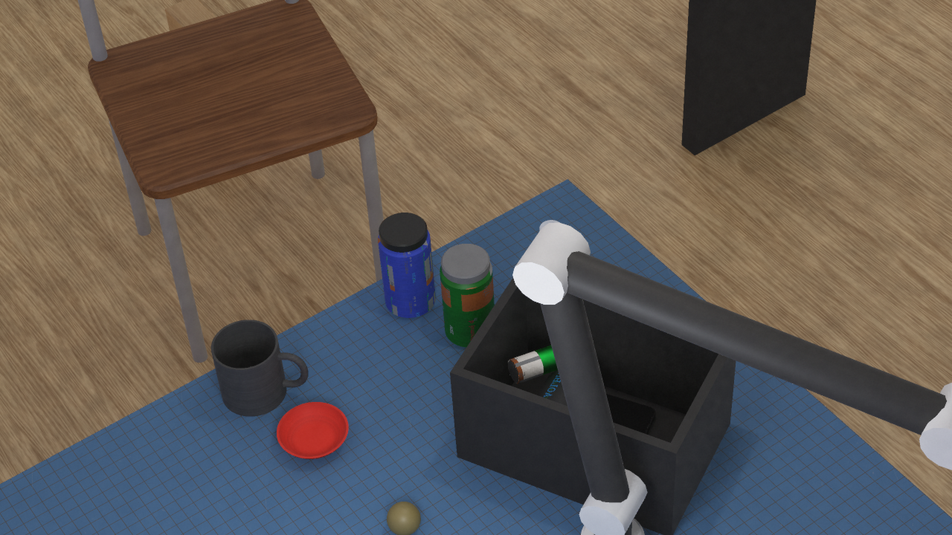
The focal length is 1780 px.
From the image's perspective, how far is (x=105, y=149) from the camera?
3.823 meters

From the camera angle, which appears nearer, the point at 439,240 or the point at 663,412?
the point at 663,412

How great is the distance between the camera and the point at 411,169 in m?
3.736

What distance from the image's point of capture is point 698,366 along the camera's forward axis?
2264 millimetres

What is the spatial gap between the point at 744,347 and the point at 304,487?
0.728 meters

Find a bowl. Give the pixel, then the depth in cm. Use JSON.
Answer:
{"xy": [312, 430], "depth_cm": 235.1}

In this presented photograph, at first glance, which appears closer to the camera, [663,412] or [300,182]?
[663,412]

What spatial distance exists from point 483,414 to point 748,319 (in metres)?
0.507

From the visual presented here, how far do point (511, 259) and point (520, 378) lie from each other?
0.324 m

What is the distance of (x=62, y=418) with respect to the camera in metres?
3.308

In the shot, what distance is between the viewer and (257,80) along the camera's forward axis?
3244 mm

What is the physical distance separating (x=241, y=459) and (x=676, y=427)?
1.873 feet

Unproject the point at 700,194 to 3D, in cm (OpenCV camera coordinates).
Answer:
(46.1, -15.0, 364.5)

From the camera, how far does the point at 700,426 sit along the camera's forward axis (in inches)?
85.23

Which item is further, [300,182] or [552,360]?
[300,182]

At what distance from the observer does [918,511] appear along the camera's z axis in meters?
2.222

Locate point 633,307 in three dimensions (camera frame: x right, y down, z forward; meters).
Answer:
(0.162, 0.041, 1.832)

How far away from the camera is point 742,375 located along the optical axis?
2388 mm
